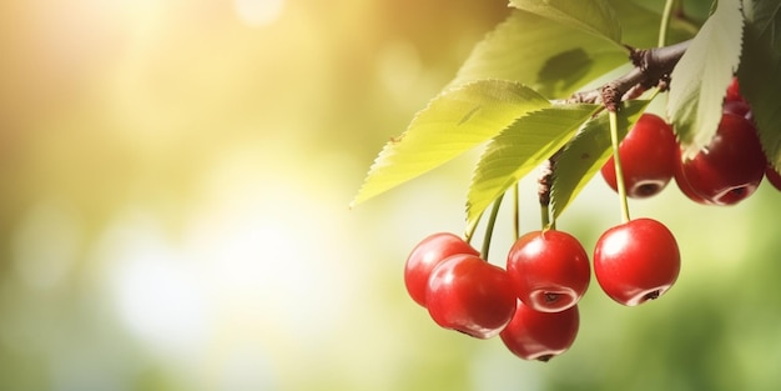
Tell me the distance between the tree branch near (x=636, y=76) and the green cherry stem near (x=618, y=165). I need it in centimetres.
As the crow flies, the tree branch near (x=636, y=76) to the green cherry stem near (x=618, y=165) is 2.3 centimetres.
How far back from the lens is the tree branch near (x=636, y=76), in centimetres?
The depth of the tree branch near (x=636, y=76) is 31.5 centimetres.
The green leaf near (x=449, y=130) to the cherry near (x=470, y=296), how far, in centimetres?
The green leaf near (x=449, y=130) and the cherry near (x=470, y=296) sit about 4.2 centimetres from each other.
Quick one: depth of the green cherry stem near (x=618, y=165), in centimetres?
Relative to the camera, the green cherry stem near (x=618, y=165) sits at a depth of 31.3 centimetres.
